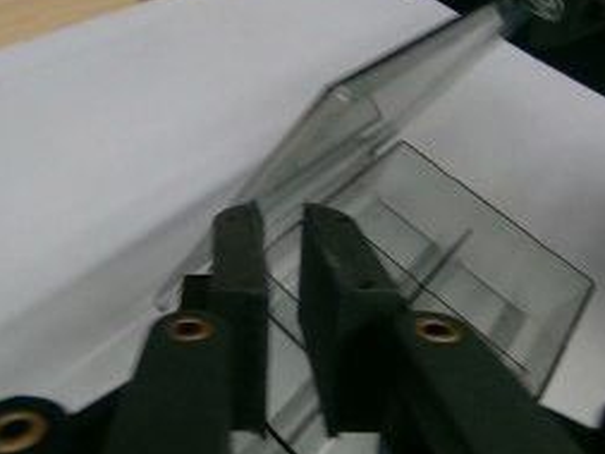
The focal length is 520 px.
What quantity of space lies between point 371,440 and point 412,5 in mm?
441

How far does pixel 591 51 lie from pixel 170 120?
18.49 inches

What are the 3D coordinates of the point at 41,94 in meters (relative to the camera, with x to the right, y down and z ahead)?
(-0.159, -0.081, 0.297)

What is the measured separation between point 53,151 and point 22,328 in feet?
0.36

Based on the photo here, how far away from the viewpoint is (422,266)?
312 mm

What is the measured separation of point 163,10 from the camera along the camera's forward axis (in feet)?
1.29

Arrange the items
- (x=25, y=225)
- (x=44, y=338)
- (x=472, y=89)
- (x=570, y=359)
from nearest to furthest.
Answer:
(x=44, y=338) < (x=25, y=225) < (x=570, y=359) < (x=472, y=89)

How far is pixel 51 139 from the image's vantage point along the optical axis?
279 mm

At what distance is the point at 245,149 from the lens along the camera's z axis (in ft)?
1.07

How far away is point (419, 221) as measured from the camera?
0.33 meters

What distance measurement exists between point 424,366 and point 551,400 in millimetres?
257

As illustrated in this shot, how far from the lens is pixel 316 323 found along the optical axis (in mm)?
84

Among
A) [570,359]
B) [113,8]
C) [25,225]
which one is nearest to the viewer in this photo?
[25,225]

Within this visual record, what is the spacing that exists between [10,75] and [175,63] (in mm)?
110

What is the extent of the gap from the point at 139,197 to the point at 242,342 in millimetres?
220

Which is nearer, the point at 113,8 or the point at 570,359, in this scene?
the point at 570,359

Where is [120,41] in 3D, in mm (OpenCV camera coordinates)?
(-129, -132, 353)

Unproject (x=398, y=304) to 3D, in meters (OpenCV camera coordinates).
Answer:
(0.013, 0.011, 0.076)

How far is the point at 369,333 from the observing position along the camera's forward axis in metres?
0.08

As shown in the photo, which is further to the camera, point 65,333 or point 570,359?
point 570,359

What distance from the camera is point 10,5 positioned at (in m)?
0.37

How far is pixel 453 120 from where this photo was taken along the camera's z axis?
0.42 metres

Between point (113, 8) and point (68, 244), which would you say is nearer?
point (68, 244)
